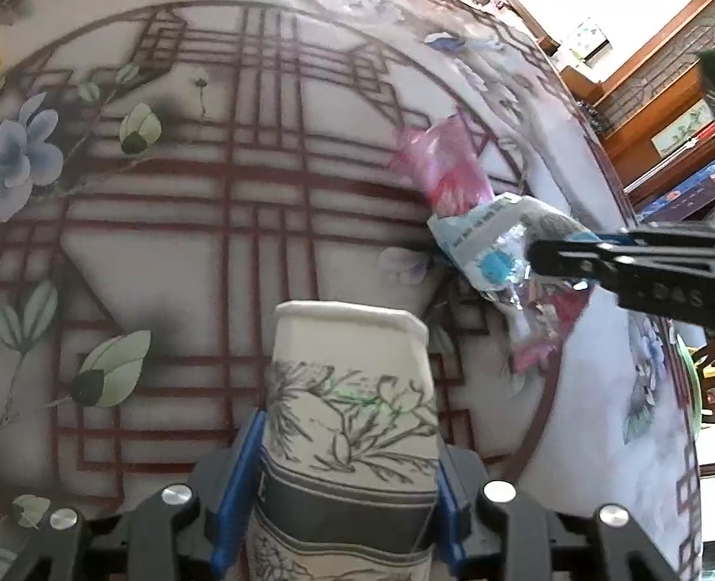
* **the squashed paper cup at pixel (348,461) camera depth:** 8.4 cm
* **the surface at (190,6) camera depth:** 25.3 cm
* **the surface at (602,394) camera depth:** 25.5 cm
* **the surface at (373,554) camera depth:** 7.8 cm
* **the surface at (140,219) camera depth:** 17.1 cm
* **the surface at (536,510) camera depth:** 6.8 cm
